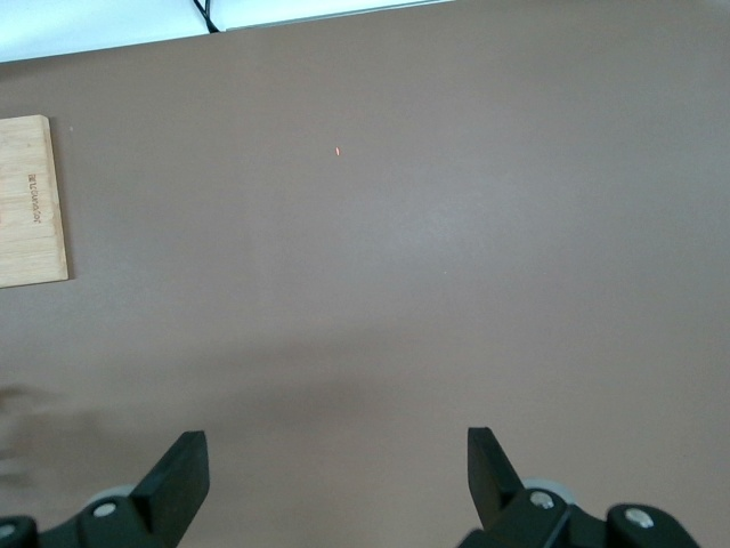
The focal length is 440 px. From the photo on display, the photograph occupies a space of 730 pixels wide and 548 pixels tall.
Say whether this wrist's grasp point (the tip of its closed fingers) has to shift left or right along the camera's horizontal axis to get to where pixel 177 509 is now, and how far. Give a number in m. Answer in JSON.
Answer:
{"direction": "left", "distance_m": 0.044}

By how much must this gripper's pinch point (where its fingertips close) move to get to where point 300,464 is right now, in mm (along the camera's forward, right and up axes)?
(479, -88, -215)

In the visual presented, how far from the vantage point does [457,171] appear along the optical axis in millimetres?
631

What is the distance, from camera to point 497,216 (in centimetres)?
63.0

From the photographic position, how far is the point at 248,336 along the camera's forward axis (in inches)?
25.34

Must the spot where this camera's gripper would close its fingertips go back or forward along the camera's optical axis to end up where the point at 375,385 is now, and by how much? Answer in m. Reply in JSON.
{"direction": "forward", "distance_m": 0.474}

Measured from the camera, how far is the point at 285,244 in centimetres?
64.0

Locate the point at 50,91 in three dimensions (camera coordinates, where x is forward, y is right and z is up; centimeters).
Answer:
(64.8, -47.0, 27.2)

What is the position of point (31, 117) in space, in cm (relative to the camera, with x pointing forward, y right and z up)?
(64.1, -49.3, 23.3)

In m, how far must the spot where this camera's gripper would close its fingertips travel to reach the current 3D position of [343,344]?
0.478

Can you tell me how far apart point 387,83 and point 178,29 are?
1.048 feet

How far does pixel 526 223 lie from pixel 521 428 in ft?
0.968

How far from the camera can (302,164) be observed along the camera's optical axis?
0.638m

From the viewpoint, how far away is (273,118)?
63.8cm

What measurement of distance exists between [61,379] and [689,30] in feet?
3.412

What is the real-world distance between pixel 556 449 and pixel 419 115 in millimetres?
518

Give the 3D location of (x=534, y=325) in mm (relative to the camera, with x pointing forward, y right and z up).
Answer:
(630, 238, -72)

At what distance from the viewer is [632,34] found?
62.0 centimetres

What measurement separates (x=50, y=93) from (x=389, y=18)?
20.13 inches

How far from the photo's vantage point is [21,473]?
0.656 meters

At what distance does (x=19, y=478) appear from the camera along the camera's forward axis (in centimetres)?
65.6

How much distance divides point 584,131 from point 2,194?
2.784 ft
